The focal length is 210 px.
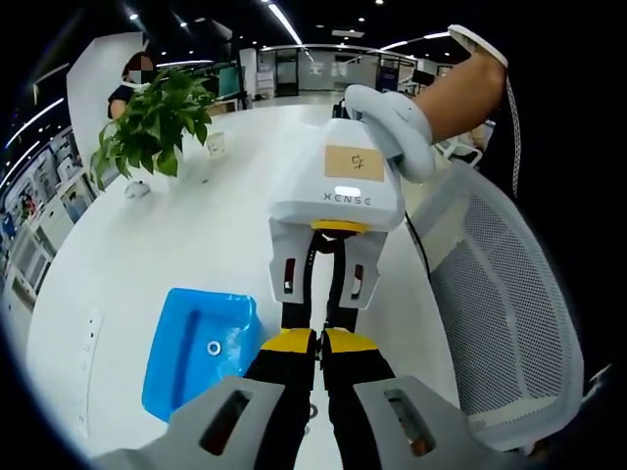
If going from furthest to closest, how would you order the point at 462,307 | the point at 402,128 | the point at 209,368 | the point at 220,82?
the point at 220,82
the point at 462,307
the point at 209,368
the point at 402,128

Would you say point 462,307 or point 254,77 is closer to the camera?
point 462,307

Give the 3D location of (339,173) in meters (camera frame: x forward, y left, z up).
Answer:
(0.082, -0.009, 0.025)

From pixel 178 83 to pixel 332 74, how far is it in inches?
242.39

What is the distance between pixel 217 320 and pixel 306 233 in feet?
0.631

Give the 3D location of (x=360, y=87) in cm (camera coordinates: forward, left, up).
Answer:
(8.2, -2.1, 7.4)

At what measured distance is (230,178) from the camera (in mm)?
504

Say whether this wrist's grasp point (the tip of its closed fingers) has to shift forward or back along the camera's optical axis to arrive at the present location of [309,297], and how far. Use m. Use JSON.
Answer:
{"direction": "forward", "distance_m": 0.039}

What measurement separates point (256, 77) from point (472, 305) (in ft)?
21.880

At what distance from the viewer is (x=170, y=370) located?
0.164 meters

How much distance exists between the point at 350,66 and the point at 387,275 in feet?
21.387

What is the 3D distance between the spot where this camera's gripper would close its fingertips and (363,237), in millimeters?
70

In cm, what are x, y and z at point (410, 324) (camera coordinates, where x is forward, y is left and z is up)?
(23.7, -12.3, -11.8)

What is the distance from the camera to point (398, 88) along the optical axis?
439.0 cm

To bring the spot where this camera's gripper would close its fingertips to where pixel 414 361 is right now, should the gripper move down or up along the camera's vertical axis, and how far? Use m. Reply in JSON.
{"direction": "down", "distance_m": 0.097}

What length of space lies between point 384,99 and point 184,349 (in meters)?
0.318

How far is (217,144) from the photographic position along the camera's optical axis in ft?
1.897

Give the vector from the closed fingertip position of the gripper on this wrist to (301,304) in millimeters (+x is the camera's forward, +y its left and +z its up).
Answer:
(34, 16, 7)

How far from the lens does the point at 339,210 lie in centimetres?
8.4

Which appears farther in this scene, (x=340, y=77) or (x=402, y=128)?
(x=340, y=77)

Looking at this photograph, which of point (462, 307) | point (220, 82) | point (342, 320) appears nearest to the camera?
point (342, 320)

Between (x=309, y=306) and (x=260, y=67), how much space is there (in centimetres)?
668.3

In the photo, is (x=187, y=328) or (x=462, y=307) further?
(x=462, y=307)

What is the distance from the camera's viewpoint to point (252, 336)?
200mm

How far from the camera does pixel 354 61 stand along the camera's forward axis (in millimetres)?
4334

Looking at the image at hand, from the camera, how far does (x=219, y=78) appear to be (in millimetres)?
1138

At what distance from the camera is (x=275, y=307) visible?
25.8 centimetres
